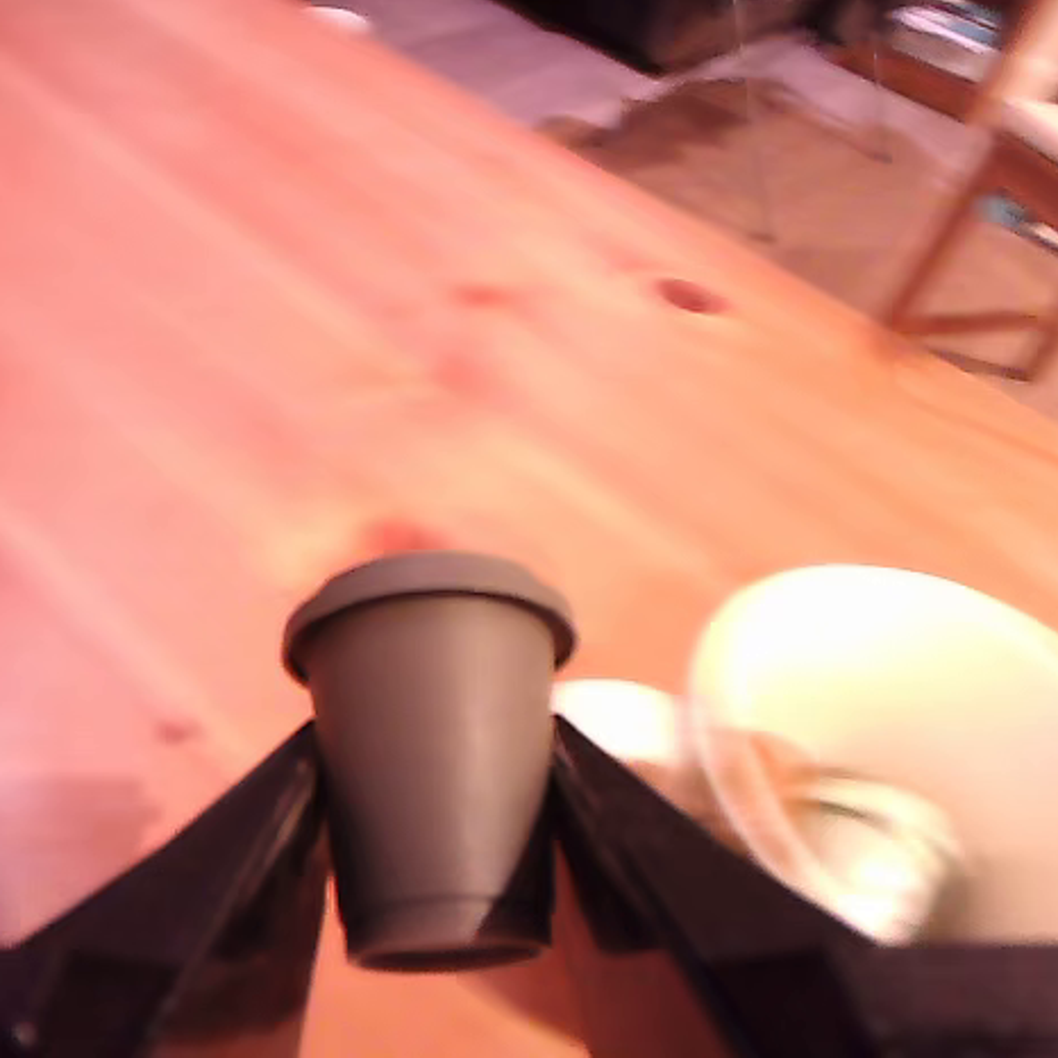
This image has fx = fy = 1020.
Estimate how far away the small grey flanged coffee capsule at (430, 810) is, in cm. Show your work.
Actual size: about 4.5 cm
Edge pixels: (430, 552), (430, 970)
Size in pixels = 970 - 552 = 418 px
Distance = focal length * actual size / size in pixels = 1020 * 4.5 / 418 = 11.0 cm
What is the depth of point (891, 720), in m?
0.213
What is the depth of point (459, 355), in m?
0.351
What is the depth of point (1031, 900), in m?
0.194
